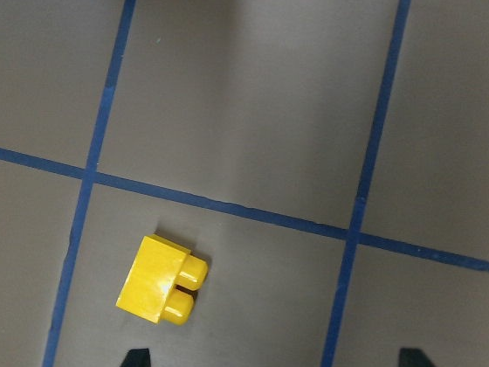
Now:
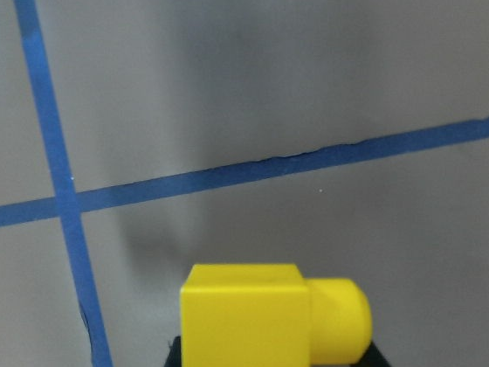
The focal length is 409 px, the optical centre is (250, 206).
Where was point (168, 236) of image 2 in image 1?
[132, 213]
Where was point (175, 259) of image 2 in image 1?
[131, 227]
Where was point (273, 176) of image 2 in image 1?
[199, 206]
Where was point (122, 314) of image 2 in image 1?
[90, 244]
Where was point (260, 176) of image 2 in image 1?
[193, 203]
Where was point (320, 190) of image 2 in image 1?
[220, 223]
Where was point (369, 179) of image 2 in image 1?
[247, 228]
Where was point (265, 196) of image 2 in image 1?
[191, 214]
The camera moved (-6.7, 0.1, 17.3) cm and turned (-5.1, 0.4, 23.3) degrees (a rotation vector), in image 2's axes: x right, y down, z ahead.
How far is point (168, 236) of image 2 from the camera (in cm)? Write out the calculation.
Same point in image 1: (132, 213)
Lens distortion: small
Without the rotation = (132, 213) rotated by (5.1, -0.4, -23.3) degrees = (134, 224)
Disparity in x = 134 − 168 = -34 px
Pixels from centre = 134 − 250 = -116 px
Depth = (focal length × move right − pixels from centre × move ahead) / disparity = (409 × (-6.7) − (-116) × 17.3) / (-34) = (-2740.3 − (-2006.8)) / (-34) = -733.5 / (-34) = 21.6 cm
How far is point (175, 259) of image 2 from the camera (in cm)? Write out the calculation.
Same point in image 1: (131, 227)
Lens distortion: small
Without the rotation = (131, 227) rotated by (5.1, -0.4, -23.3) degrees = (139, 237)
Disparity in x = 139 − 175 = -36 px
Pixels from centre = 139 − 250 = -111 px
Depth = (focal length × move right − pixels from centre × move ahead) / disparity = (409 × (-6.7) − (-111) × 17.3) / (-36) = (-2740.3 − (-1920.3)) / (-36) = -820 / (-36) = 22.8 cm
